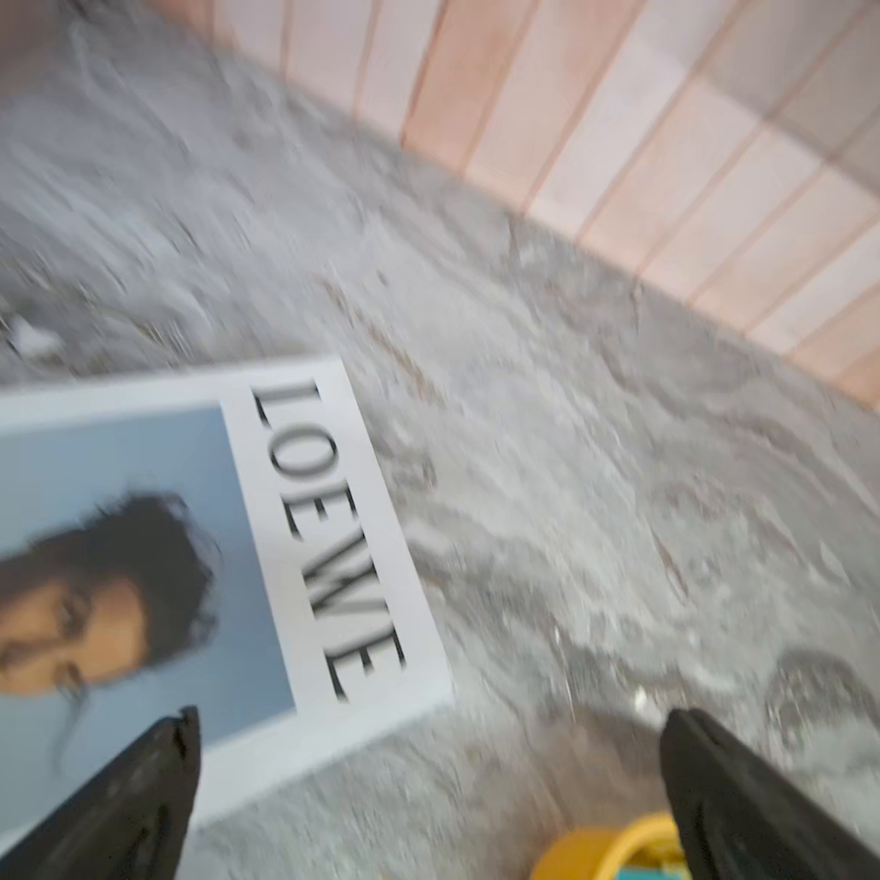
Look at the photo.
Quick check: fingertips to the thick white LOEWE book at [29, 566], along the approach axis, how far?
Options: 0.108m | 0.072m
0.072m
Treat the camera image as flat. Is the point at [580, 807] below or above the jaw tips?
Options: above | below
below
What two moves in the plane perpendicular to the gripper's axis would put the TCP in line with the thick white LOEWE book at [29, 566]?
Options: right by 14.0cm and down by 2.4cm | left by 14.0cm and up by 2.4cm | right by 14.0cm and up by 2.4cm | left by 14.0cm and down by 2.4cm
left by 14.0cm and down by 2.4cm
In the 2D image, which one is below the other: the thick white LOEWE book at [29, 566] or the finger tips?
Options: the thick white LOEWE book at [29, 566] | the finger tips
the finger tips
